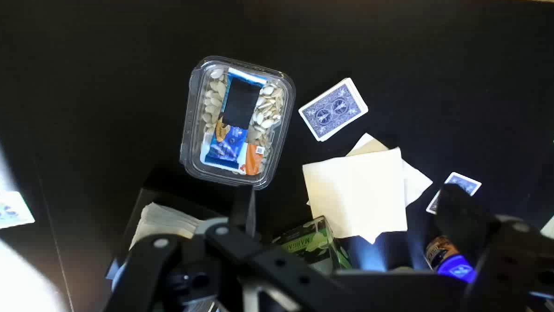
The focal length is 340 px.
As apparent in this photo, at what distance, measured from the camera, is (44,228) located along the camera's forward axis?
2.108 ft

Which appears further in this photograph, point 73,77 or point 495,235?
point 73,77

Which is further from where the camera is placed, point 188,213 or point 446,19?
point 188,213

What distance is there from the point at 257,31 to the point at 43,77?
33.3 centimetres

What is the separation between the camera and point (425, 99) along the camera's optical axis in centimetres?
54.3

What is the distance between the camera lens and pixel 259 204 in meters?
0.62

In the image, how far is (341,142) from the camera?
22.53 inches

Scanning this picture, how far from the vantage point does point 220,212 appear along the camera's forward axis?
24.18 inches

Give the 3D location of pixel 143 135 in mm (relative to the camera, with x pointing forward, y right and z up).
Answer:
(566, -220, 34)

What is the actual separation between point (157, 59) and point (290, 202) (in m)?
0.32

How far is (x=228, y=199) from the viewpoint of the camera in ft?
2.02

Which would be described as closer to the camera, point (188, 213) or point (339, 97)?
point (339, 97)

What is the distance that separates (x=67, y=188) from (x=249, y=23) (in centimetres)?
42.6

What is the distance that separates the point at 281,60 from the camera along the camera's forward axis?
1.696ft

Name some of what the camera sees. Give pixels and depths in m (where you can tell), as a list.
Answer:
- clear bowl (285,116)
- black bar (237,111): 0.470 m

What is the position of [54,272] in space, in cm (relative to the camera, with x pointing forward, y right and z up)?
(68.6, -44.2, -23.2)

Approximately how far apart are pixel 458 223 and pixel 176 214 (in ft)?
1.64

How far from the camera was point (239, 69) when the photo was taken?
451mm
